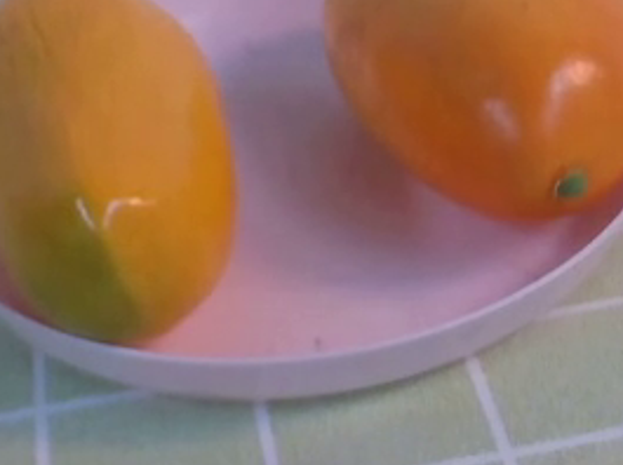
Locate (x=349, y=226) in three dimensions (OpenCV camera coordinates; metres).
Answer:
(0.010, -0.002, 0.372)

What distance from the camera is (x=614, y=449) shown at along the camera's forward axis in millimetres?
302

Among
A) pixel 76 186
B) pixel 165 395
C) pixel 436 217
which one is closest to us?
pixel 76 186

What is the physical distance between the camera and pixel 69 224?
292mm

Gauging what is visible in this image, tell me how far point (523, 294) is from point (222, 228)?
0.069 meters

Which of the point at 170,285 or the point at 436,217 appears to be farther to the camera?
the point at 436,217

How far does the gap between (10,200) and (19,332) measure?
0.037 m

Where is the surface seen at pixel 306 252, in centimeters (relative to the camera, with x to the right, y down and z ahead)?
(-0.1, 0.5, 36.5)

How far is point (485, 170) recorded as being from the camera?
0.331 m

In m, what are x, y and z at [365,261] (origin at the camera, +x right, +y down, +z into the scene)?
(0.014, 0.007, 0.359)

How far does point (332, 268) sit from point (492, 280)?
1.60 inches

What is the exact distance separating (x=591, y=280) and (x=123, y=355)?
0.117 m

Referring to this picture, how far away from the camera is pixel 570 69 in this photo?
1.058 feet

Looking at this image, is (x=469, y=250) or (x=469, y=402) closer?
(x=469, y=402)

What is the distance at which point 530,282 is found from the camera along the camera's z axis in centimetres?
34.5

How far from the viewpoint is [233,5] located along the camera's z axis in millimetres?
456

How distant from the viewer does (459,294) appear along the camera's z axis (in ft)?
1.132

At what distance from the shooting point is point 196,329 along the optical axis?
0.345m

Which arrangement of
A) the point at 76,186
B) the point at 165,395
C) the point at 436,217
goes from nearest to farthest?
the point at 76,186
the point at 165,395
the point at 436,217

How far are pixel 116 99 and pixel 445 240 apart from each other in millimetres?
98

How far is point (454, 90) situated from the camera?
333 millimetres

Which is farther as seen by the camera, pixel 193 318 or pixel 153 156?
pixel 193 318

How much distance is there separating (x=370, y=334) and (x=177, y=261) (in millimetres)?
58
